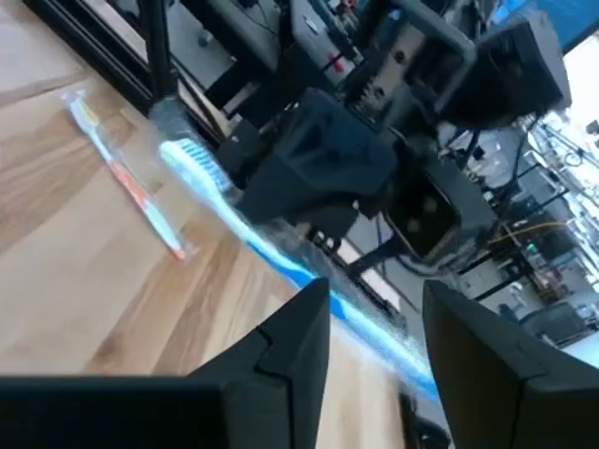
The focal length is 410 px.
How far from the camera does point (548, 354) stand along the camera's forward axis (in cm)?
6.2

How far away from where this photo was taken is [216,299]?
423 millimetres

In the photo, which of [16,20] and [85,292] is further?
[16,20]

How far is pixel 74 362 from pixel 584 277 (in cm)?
549.4

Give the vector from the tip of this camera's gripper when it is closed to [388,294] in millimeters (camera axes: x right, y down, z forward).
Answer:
(152, 117, 661)

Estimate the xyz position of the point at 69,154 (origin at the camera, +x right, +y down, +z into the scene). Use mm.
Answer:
(-208, -64, 389)

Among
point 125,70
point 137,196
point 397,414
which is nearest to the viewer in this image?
point 137,196

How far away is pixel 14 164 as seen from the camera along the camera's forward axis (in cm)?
34.0

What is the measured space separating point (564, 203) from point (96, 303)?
5.383 meters

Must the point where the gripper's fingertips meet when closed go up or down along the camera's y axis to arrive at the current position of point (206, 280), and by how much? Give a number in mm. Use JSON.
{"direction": "down", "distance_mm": 39}

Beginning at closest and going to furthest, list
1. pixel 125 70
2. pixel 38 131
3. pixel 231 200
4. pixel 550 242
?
pixel 231 200 → pixel 38 131 → pixel 125 70 → pixel 550 242

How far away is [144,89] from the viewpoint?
20.07 inches

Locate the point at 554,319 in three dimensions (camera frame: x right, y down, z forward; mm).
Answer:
(2751, 1032, 4107)

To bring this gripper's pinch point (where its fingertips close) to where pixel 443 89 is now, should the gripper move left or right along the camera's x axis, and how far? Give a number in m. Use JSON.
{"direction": "right", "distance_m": 0.048}

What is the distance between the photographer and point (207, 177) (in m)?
0.175

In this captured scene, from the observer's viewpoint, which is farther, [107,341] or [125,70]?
[125,70]

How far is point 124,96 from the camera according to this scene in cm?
50.4

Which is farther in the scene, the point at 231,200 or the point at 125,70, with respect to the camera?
the point at 125,70

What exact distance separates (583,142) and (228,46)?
4.942 m

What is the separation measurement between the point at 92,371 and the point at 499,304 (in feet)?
16.367

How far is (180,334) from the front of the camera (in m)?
0.363

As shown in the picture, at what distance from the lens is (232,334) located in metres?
0.410

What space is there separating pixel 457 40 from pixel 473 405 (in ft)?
0.520

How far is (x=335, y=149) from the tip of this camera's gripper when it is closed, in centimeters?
11.3

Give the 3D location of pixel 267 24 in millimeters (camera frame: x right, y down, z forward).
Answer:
(-74, -479, 979)

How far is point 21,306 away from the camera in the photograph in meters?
0.281

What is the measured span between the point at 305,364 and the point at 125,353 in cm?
28.8
